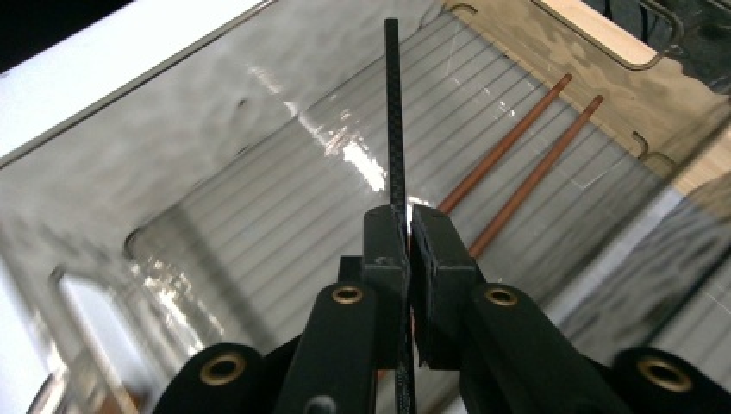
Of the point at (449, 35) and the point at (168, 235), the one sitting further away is the point at (449, 35).
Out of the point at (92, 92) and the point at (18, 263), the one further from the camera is the point at (92, 92).
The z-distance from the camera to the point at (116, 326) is 18.2 cm.
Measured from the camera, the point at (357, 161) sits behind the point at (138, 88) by 6.3 cm.
